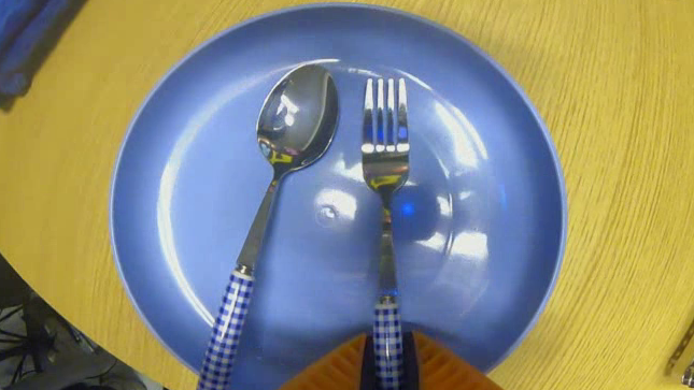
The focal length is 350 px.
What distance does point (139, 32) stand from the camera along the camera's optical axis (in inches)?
7.21

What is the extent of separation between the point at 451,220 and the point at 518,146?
0.05 meters

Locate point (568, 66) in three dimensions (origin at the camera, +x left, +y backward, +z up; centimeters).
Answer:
(-12.2, -15.8, 8.6)

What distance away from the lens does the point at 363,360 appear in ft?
0.38

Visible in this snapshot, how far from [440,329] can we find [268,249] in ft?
0.28

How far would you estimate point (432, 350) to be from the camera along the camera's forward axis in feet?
0.39

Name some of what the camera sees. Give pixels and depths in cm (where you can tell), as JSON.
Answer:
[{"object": "fork", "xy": [384, 154], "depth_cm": 15.0}, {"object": "blue plate", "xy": [492, 120], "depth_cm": 14.4}, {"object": "folded blue cloth", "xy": [33, 13]}, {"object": "spoon", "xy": [281, 163], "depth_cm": 15.2}]

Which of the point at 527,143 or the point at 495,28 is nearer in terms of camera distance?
the point at 527,143

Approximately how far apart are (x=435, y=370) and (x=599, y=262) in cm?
11.5

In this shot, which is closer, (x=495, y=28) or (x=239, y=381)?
(x=239, y=381)

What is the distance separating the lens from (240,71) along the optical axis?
0.15 meters

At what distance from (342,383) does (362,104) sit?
0.426 feet

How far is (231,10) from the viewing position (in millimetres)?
177

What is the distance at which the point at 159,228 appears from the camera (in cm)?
15.4

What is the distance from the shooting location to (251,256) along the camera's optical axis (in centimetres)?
14.2

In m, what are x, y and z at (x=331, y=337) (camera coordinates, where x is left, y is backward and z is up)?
(0.008, -0.147, -0.073)

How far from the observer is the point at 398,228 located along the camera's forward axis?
15.1cm
